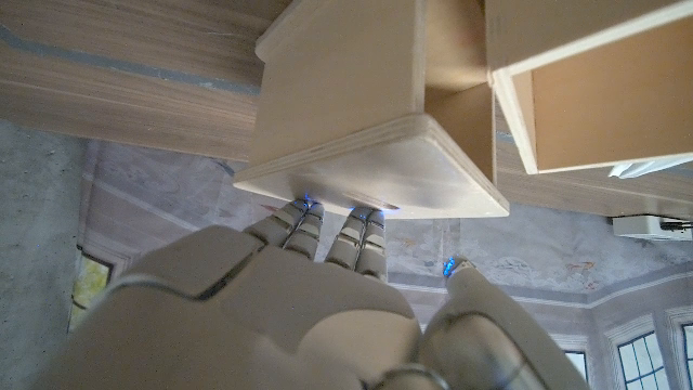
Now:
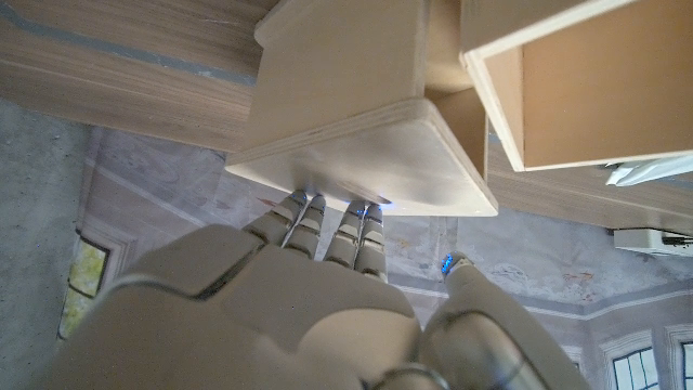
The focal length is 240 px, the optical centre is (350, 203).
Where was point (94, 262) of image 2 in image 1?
[98, 278]
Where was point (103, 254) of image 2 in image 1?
[106, 268]
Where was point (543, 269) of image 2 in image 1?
[545, 260]
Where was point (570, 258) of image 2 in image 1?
[571, 248]
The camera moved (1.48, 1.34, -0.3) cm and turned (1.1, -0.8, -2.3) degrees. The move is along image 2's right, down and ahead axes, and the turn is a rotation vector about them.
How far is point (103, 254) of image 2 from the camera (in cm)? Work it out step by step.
Same point in image 1: (106, 268)
Lens distortion: small
With the camera's turn undone = (106, 268) rotated by (-1.1, 0.8, 2.3) degrees = (109, 262)
Parallax in y = 262 − 254 = 8 px, too small to triangulate
Estimated depth ≈ 41.3 cm
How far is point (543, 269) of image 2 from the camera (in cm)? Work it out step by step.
Same point in image 1: (545, 260)
Lens distortion: small
With the camera's turn undone = (545, 260) rotated by (-1.1, 0.8, 2.3) degrees = (549, 274)
Parallax in x = 549 − 543 = 6 px, too small to triangulate
Estimated depth ≈ 58.2 cm
